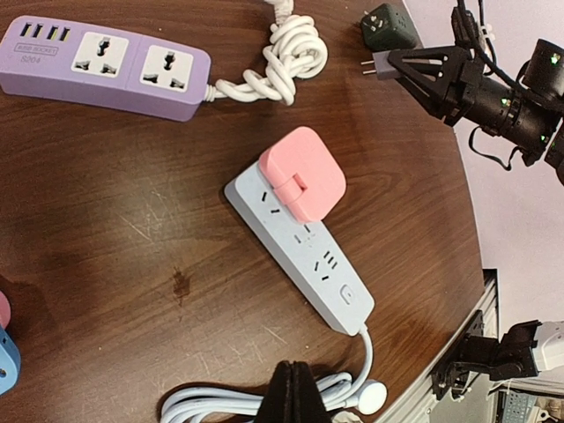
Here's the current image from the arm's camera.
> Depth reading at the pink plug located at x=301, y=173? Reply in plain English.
Close to 21.4 centimeters.
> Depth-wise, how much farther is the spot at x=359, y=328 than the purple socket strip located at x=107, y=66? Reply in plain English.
My estimate is 10.0 centimeters.
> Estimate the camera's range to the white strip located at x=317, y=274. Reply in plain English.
That's 23.4 centimeters.
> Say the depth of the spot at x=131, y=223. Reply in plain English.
About 18.4 centimeters.
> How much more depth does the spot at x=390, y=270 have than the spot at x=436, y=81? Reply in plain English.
The spot at x=390, y=270 is 7.5 centimeters farther back.
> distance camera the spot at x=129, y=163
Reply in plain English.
About 18.6 centimeters.
